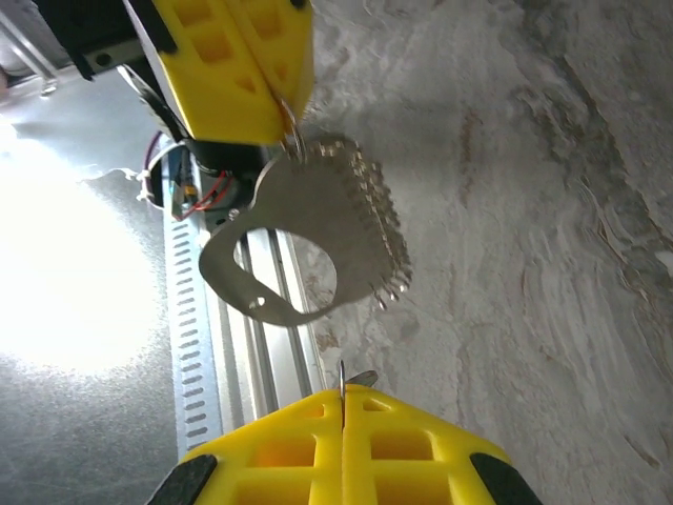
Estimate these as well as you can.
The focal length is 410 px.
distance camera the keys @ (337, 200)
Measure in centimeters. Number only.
15.5
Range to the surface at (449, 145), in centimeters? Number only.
41.4
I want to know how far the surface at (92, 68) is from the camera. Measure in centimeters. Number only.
16.7
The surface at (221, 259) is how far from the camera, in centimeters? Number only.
15.9
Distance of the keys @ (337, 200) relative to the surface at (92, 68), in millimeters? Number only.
116
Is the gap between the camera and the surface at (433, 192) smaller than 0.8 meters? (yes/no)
Yes
